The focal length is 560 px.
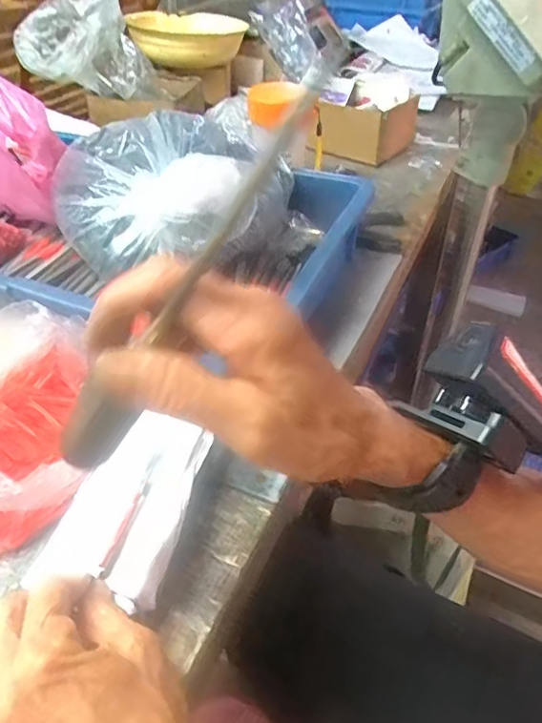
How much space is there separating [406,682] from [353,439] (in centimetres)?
29.2

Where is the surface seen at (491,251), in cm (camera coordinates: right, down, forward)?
(69.9, -34.9, 176.5)

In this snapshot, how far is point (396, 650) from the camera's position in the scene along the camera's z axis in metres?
0.420

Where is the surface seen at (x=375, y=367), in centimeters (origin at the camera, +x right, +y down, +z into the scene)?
(25.0, 1.5, 133.3)

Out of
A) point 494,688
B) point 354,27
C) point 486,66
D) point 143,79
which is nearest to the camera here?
point 494,688

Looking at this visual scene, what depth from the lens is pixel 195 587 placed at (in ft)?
1.104

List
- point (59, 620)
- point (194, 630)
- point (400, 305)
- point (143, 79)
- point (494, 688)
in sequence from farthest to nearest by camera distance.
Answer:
1. point (400, 305)
2. point (143, 79)
3. point (494, 688)
4. point (194, 630)
5. point (59, 620)

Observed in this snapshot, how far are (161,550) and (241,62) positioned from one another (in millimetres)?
946

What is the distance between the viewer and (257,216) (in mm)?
452

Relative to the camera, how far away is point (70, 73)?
767 mm

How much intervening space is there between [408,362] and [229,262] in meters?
0.916

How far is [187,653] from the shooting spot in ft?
1.001

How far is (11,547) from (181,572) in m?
0.109

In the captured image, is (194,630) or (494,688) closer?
(194,630)

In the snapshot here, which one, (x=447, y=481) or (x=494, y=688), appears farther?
(x=494, y=688)

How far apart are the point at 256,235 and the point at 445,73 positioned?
1.057 ft

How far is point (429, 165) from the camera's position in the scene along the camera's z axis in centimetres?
76.3

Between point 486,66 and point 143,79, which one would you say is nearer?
point 486,66

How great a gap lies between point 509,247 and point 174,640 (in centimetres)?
175.9

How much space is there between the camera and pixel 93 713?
0.205m

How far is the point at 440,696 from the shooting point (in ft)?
1.292

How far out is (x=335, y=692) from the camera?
417mm

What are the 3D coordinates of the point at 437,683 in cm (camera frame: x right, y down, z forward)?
(11.9, 23.0, 39.9)
